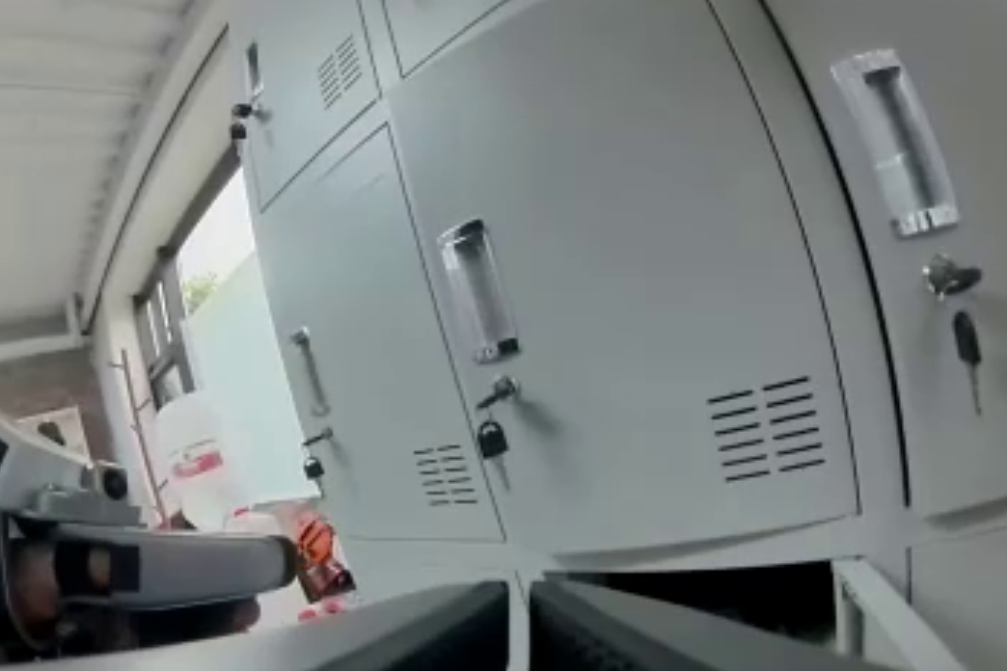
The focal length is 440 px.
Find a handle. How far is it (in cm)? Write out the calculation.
Location: (464, 247)
Endpoints: (459, 226), (499, 359)
Apparent span = √((499 − 459)² + (359 − 226)²) = 139 px
Physical span ≈ 11.0 cm
Depth = focal length × physical span / apparent span = 440 × 11.0 / 139 = 34.8 cm
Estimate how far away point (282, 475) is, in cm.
217.1
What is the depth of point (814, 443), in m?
0.24
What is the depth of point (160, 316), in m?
2.90
